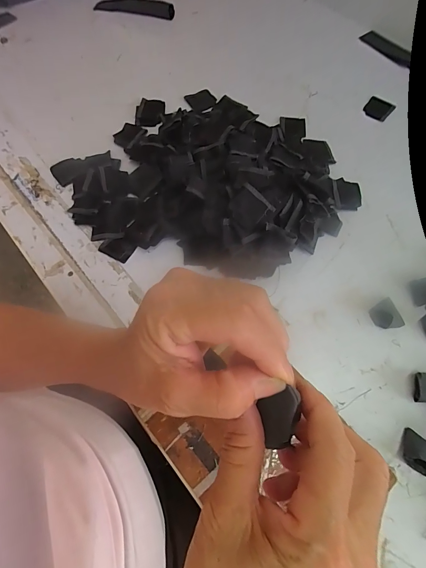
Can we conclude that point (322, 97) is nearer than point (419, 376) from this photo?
No

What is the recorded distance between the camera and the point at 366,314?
0.426 meters

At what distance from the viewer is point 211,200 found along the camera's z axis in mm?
417

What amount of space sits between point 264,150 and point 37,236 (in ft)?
1.271

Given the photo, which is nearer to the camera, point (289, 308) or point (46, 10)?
point (289, 308)

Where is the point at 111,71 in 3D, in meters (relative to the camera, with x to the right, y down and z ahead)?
(-0.219, -0.457, 0.657)

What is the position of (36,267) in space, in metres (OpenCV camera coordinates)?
(-0.261, -0.024, 0.451)

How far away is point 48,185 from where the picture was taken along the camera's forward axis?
1.676 ft

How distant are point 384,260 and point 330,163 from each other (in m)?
0.195

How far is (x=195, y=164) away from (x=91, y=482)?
1.404ft

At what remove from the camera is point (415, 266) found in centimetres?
44.9

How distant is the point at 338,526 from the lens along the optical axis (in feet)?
0.366

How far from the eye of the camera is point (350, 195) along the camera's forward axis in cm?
50.1

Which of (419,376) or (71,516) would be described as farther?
(419,376)

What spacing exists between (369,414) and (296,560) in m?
0.314

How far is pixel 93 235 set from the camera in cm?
46.5

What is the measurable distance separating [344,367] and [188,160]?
1.248 feet

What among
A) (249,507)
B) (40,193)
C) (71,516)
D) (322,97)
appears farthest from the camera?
(322,97)

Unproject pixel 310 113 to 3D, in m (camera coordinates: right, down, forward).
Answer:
(0.184, -0.323, 0.581)

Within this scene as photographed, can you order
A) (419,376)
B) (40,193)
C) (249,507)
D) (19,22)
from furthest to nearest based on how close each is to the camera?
1. (19,22)
2. (40,193)
3. (419,376)
4. (249,507)

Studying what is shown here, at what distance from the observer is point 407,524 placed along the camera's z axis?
327mm

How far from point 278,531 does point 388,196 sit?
531 millimetres

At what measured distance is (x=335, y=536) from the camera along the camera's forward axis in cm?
11.0
